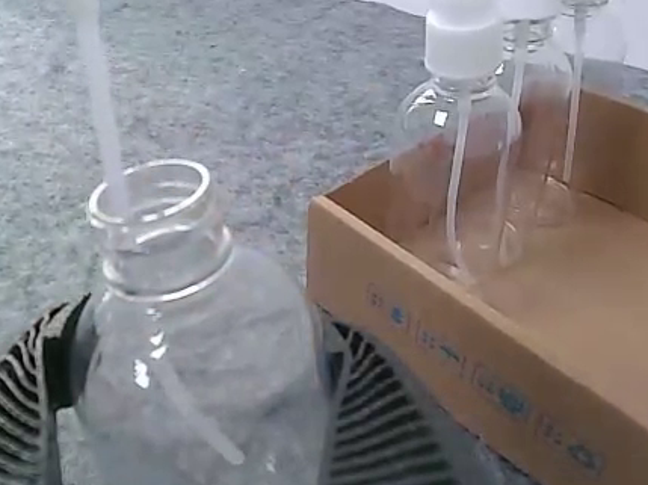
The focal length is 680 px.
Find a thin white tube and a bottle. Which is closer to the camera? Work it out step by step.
Thin white tube: at (579, 9), depth: about 27.4 cm
Bottle: at (203, 389), depth: about 10.8 cm
Depths: 10.8 < 27.4
Closer to the camera: bottle
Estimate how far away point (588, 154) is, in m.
0.33
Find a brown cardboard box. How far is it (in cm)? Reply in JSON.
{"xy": [565, 361], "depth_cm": 19.8}
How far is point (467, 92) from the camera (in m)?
0.23
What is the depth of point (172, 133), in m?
0.41
